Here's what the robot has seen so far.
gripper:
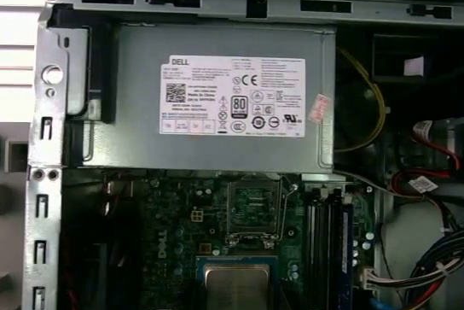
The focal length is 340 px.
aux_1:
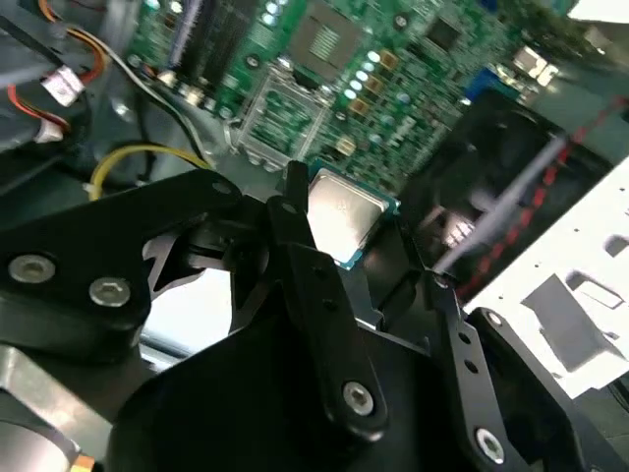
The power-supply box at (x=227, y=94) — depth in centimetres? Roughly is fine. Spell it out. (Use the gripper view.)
Eighteen centimetres

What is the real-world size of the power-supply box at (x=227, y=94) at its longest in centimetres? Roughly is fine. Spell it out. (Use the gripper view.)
Twelve centimetres

